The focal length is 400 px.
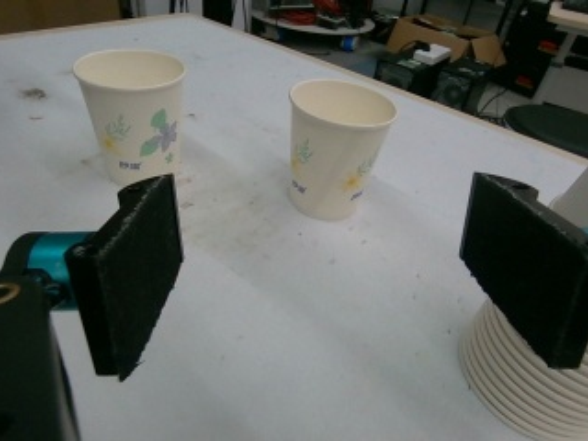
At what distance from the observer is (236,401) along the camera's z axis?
0.596 ft

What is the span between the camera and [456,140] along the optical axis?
0.42 metres

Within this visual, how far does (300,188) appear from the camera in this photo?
0.28m

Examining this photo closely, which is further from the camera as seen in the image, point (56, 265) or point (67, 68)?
point (67, 68)

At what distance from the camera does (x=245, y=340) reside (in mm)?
206

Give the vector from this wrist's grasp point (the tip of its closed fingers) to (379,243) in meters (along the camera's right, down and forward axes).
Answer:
(0.052, 0.010, 0.167)

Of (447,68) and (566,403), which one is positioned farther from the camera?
(447,68)

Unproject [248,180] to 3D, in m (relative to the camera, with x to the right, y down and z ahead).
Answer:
(-0.036, -0.031, 0.317)

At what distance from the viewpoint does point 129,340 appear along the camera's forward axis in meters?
0.07

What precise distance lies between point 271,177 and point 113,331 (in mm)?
263

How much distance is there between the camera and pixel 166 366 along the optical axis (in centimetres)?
19.0

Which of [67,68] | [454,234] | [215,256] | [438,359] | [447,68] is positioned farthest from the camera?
[447,68]

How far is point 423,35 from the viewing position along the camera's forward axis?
8.218 ft

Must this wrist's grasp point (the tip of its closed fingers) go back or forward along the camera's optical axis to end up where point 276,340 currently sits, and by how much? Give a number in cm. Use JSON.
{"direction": "forward", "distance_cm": 9.6}

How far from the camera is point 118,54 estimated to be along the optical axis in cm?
28.2

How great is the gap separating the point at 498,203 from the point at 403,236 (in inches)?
7.96

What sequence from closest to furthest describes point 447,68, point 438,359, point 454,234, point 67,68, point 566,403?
1. point 566,403
2. point 438,359
3. point 454,234
4. point 67,68
5. point 447,68

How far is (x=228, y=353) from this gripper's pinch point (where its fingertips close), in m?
0.11

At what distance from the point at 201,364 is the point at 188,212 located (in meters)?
0.12

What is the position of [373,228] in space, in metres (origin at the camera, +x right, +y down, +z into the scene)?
(0.058, 0.006, 0.290)

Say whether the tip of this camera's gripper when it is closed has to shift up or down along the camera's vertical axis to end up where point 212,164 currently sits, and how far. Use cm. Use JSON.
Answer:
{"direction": "up", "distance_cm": 5.3}

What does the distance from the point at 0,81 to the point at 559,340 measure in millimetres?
506

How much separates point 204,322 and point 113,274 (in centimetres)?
14.9

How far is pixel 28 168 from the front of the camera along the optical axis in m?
0.30

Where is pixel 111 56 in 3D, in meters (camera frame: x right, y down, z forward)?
(-0.129, -0.116, 0.279)

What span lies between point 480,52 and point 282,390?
8.931 ft
